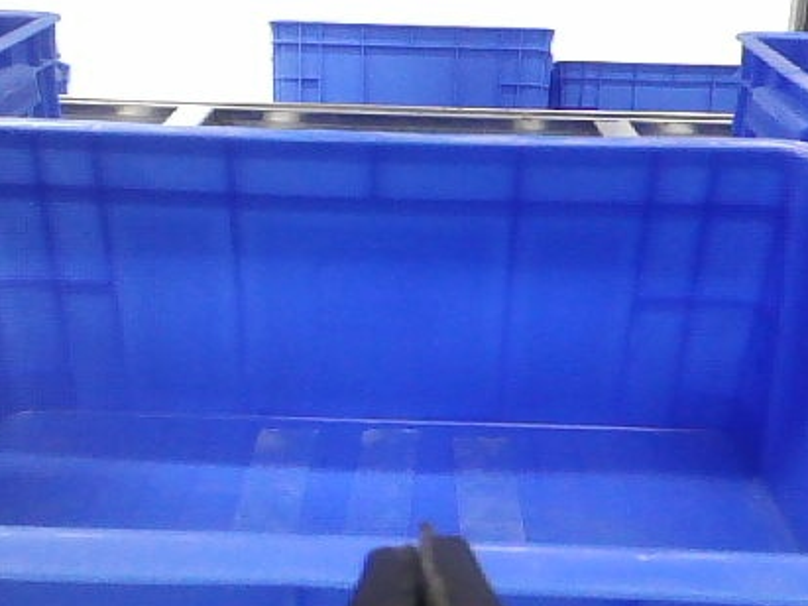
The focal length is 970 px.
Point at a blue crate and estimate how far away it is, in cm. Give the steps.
Location: (339, 63)
Endpoints: (275, 61), (550, 69)
Apparent size = √((550 - 275)² + (69 - 61)²) = 275 px
True size ≈ 38.0 cm
Distance from the camera = focal length · true size / apparent size = 970 · 38.0 / 275 = 134.0 cm
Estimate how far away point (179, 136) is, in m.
0.460
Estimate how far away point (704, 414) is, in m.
0.521
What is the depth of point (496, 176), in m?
0.464
